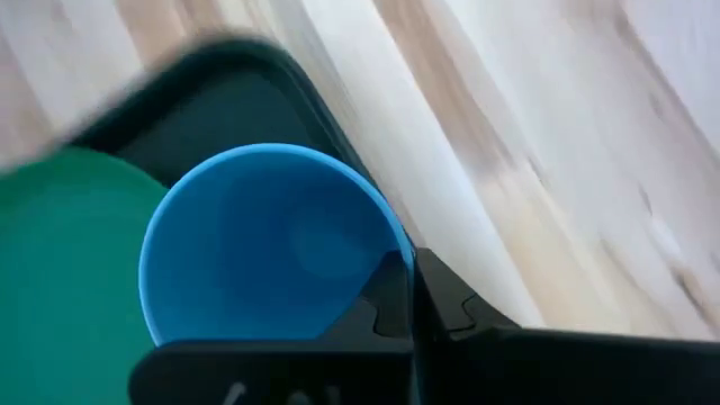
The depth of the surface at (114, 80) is 27.4 cm.
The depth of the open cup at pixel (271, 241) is 15.3 cm.
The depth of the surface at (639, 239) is 20.9 cm.
